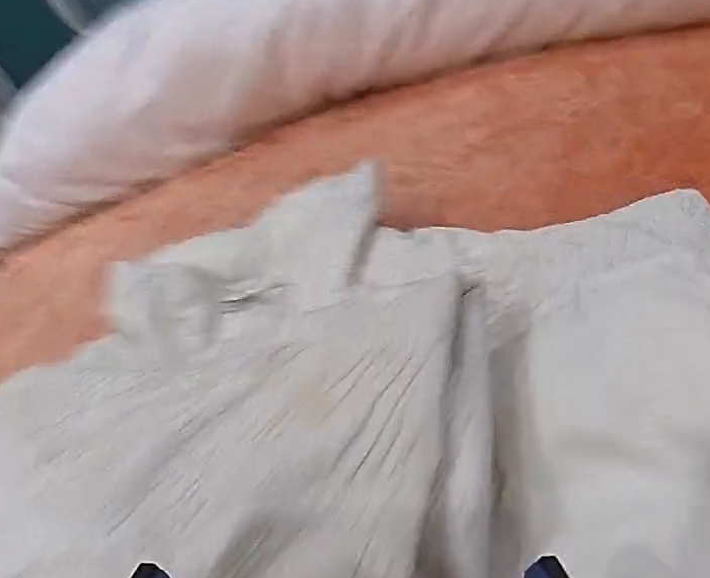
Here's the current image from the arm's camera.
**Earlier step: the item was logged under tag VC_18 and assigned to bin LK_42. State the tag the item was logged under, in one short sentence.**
The item was logged under tag VC_18.

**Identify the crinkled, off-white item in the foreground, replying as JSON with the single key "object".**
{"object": "crinkled fabric item"}

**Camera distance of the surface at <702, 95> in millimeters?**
409 mm

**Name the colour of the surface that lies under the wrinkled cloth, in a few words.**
An orange surface

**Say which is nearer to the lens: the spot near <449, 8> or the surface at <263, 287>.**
the surface at <263, 287>

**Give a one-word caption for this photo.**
Fabric

